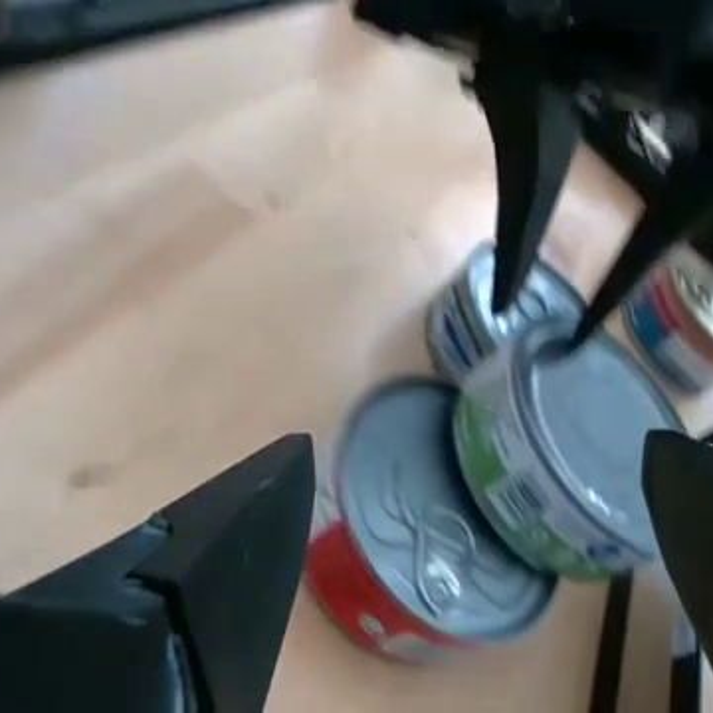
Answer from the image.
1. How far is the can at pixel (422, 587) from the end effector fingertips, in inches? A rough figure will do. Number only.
3
